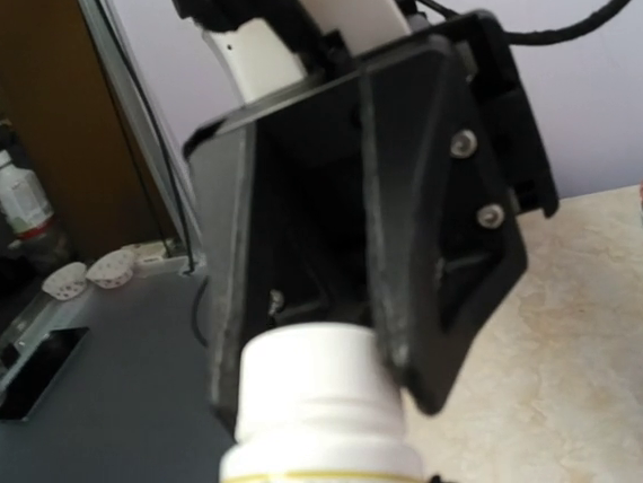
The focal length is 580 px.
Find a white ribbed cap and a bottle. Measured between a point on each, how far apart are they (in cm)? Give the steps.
White ribbed cap: pixel (316, 370), depth ≈ 8.7 cm
Bottle: pixel (18, 194), depth ≈ 87.6 cm
Offset in the image plane ≈ 48.6 cm
Depth offset = 87.6 − 8.7 = 78.9 cm
Straight-line distance = √(offset in the image plane² + depth offset²) = √(48.6² + 78.9²) = 92.7 cm
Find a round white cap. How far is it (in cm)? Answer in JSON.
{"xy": [0, 158], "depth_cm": 88.3}
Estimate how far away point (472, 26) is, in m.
0.133
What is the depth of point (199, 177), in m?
0.141
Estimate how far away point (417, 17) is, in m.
0.238
